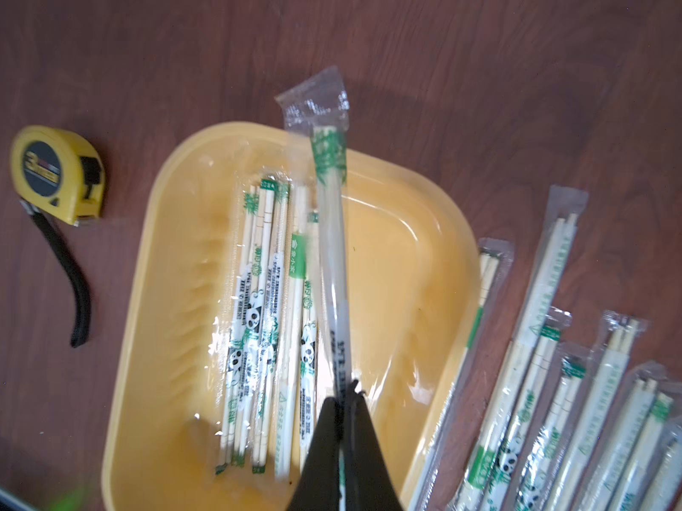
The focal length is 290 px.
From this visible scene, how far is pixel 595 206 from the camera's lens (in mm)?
170

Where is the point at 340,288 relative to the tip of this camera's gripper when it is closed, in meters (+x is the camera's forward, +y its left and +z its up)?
(0.003, 0.004, 0.039)

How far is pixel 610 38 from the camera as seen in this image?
160 millimetres

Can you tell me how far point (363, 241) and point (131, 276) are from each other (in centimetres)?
17.5

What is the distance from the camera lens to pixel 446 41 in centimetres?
17.2

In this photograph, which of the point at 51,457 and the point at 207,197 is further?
the point at 51,457

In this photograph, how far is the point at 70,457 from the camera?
257 millimetres

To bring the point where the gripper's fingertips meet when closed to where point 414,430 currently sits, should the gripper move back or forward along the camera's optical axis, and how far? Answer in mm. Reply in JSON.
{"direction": "forward", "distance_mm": 75}

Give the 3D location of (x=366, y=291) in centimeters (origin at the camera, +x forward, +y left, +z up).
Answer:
(19.3, -1.7, -2.3)

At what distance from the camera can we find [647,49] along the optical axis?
15.8 cm

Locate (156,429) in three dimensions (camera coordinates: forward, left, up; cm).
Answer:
(19.0, 11.9, -10.5)

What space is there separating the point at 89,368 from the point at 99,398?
24mm

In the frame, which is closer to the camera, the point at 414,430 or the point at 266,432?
the point at 414,430

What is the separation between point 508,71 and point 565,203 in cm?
8.3

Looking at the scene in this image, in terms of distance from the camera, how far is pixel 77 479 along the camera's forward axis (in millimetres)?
261

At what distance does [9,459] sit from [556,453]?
45.6cm

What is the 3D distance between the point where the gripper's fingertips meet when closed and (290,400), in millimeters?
127

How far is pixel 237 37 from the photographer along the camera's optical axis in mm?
189

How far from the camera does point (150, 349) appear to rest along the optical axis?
171 mm

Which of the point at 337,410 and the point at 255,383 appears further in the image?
the point at 255,383

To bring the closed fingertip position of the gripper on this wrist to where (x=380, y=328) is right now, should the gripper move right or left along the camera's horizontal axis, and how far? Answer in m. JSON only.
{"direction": "right", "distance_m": 0.023}

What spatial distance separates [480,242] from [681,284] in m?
0.121

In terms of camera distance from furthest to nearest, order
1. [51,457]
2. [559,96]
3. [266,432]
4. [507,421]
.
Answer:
[51,457] → [266,432] → [507,421] → [559,96]

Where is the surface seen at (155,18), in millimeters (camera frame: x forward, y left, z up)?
(195, 125, 149)

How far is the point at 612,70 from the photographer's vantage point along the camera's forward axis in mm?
162

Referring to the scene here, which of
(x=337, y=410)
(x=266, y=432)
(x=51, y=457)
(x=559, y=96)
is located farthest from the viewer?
(x=51, y=457)

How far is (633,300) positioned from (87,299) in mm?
379
